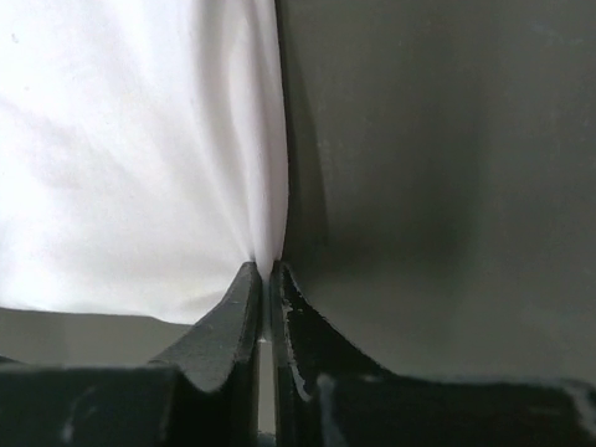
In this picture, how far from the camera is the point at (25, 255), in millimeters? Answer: 179
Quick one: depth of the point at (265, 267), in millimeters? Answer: 139
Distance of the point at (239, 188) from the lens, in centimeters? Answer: 13.8
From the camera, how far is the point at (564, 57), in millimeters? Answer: 104
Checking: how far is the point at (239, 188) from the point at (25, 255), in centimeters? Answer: 9.7
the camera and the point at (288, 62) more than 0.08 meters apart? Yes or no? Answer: Yes.
